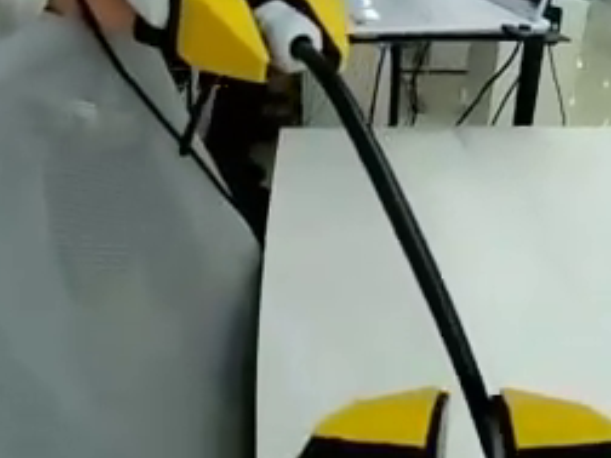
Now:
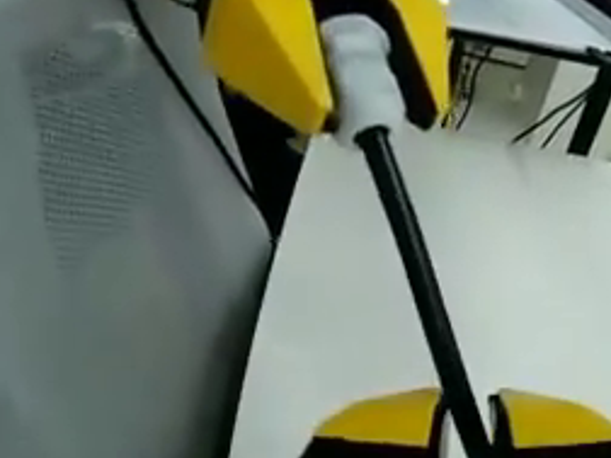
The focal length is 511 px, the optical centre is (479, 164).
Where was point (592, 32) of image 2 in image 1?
[504, 12]
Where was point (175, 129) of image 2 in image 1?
[161, 153]
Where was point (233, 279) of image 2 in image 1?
[230, 282]
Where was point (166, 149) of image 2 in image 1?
[157, 169]
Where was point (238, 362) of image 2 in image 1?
[249, 346]
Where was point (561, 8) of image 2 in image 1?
out of view
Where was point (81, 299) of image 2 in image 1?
[109, 293]
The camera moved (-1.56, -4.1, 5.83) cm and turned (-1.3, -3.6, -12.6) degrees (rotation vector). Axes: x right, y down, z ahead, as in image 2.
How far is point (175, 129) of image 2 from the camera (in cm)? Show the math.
Match in image 1: (161, 153)
Lens distortion: too large to triangulate
Depth: about 26.4 cm
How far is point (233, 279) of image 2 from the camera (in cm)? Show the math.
Match in image 1: (230, 282)
Lens distortion: too large to triangulate
Depth: about 31.1 cm
